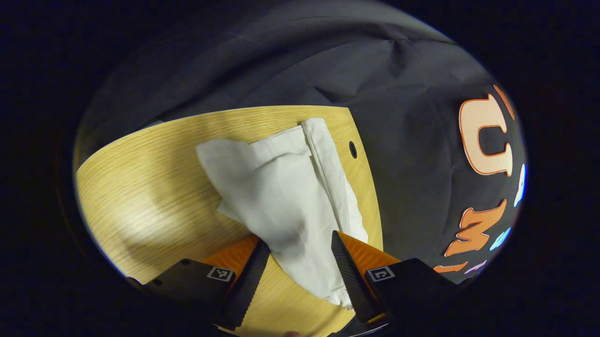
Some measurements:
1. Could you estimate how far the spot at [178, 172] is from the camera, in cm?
Looks like 9.3 cm.
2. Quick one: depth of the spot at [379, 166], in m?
About 0.509 m from the camera.
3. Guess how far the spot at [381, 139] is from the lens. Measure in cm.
Around 46.0 cm.
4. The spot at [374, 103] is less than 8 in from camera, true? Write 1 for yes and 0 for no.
0
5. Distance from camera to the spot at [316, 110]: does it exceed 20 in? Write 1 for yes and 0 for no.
0
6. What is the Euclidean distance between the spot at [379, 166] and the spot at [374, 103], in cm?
26.3 cm
